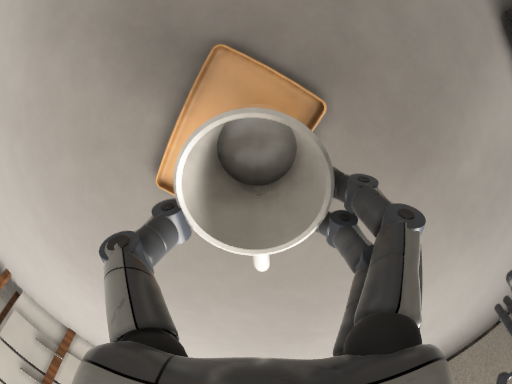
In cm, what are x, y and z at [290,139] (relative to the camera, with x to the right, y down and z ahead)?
(2.7, -4.1, 16.6)

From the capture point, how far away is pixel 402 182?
0.248m

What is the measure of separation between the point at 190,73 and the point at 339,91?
0.524 feet

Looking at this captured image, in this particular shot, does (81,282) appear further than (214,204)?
Yes

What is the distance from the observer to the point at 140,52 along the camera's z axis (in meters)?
0.186

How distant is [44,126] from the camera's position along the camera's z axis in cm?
22.2

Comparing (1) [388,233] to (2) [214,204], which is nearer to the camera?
(1) [388,233]

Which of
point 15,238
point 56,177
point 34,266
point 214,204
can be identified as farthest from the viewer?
point 34,266

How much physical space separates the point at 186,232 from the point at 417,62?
0.294 meters

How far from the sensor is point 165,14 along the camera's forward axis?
16.6cm

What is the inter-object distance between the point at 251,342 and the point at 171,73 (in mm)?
589

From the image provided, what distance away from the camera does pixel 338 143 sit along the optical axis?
23.0cm

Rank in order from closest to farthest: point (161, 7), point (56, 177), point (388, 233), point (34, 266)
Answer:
1. point (388, 233)
2. point (161, 7)
3. point (56, 177)
4. point (34, 266)

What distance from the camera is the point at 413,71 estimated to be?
181mm

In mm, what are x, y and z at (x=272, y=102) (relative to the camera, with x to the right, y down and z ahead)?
(17, -92, 211)

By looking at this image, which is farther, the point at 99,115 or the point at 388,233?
the point at 99,115

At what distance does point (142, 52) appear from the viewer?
0.186 meters

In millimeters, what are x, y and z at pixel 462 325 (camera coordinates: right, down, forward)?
(1007, 651, 563)

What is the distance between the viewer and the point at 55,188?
0.904ft

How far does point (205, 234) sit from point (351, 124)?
198 millimetres

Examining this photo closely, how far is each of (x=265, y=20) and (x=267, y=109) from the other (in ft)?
0.546

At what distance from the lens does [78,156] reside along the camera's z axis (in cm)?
24.7

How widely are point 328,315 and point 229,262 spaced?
261mm
